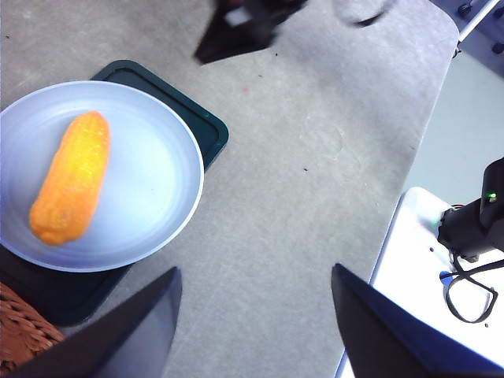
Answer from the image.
In gripper coordinates, the vertical delta from the gripper's pointing axis to the basket at 20,339 is 118 millimetres down.
Measured from the fingertips, the plate at 150,182 is 280 millimetres away.
Measured along the approach axis, the fingertips are short of the basket at 20,339 by 95 millimetres.
Relative to the gripper, the basket at 20,339 is on the left.
